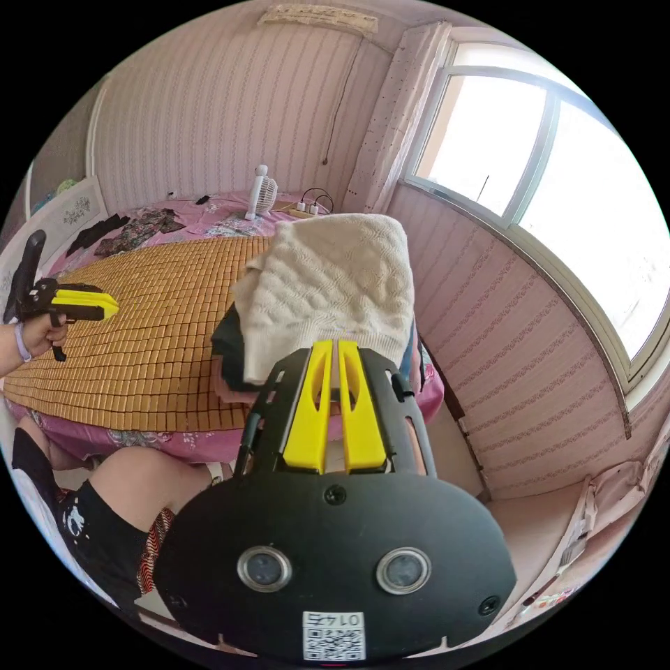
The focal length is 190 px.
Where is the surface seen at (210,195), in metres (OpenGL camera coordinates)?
(-1.091, 1.272, -1.208)

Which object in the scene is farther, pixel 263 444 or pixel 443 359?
pixel 443 359

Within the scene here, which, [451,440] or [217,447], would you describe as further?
[451,440]

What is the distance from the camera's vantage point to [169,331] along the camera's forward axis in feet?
1.286

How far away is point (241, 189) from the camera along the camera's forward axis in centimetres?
134.7

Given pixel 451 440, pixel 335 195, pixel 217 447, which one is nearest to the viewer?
pixel 217 447

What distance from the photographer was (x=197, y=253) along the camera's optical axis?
0.627 meters

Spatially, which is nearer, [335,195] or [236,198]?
[236,198]

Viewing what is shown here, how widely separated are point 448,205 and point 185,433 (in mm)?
1409

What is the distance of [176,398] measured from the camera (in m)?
0.309

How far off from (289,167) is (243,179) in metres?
0.436

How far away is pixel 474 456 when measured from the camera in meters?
0.816

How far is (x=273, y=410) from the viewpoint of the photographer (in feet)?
0.241

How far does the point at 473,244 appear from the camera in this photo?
0.756 metres

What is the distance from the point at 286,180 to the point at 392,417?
82.44 inches

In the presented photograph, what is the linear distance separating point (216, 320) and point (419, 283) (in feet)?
3.770

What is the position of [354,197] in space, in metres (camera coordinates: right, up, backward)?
(0.182, 1.345, -1.545)

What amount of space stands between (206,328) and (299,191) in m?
1.805

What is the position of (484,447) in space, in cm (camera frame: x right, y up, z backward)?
(78.6, -55.8, -76.6)

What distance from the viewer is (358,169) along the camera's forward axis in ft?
4.573

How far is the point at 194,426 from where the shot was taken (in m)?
0.291

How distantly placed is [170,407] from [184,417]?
0.133ft

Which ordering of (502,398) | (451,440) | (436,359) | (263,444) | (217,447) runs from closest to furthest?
1. (263,444)
2. (217,447)
3. (502,398)
4. (451,440)
5. (436,359)
